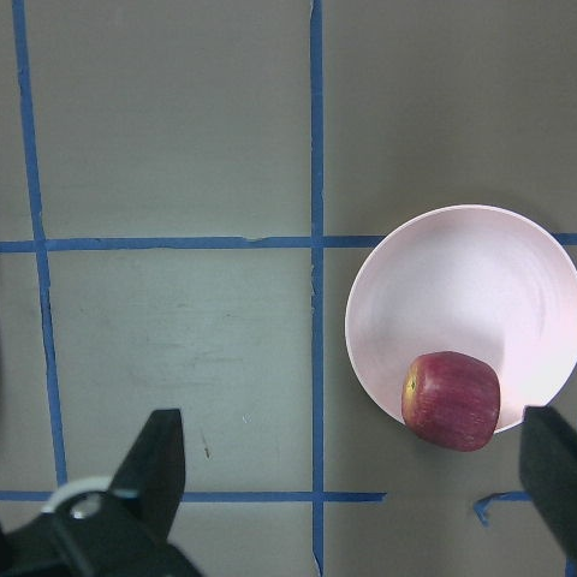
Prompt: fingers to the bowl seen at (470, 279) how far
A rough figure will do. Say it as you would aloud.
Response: thirty-four centimetres

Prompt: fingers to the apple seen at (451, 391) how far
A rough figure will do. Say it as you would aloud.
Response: twenty-eight centimetres

